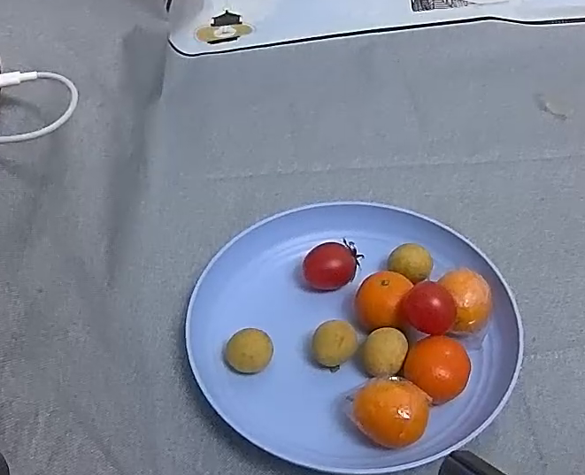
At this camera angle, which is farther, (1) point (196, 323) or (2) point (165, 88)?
(2) point (165, 88)

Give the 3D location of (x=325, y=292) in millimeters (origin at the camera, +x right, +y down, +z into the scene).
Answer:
(21, 34, 415)

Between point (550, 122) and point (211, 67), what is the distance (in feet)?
1.054

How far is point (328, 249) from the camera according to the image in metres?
0.413

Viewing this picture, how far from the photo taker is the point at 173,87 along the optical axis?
0.598 metres

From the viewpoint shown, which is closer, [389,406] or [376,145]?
[389,406]

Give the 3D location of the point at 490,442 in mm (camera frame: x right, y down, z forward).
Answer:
(112, 112, 344)

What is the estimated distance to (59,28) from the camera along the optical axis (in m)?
0.436

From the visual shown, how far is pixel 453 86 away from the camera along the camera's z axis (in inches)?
23.15

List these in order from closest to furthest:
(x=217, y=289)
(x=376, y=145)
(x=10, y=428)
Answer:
1. (x=10, y=428)
2. (x=217, y=289)
3. (x=376, y=145)

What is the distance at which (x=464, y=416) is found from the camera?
0.347 meters

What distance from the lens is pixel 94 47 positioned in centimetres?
45.1

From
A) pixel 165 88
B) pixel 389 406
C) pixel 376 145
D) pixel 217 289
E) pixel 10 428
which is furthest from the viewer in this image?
pixel 165 88

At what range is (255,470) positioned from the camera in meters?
0.334

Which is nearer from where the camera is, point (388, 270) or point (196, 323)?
point (196, 323)

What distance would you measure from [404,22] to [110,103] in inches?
14.17

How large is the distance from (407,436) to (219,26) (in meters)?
0.512

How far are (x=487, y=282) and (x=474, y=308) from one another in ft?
0.110

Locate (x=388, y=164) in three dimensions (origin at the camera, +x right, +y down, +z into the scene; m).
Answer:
(0.076, -0.059, 0.518)

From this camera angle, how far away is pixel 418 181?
1.650 feet

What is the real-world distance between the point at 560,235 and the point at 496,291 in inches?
3.95

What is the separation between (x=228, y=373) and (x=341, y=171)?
20.7 centimetres

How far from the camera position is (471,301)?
37.3cm
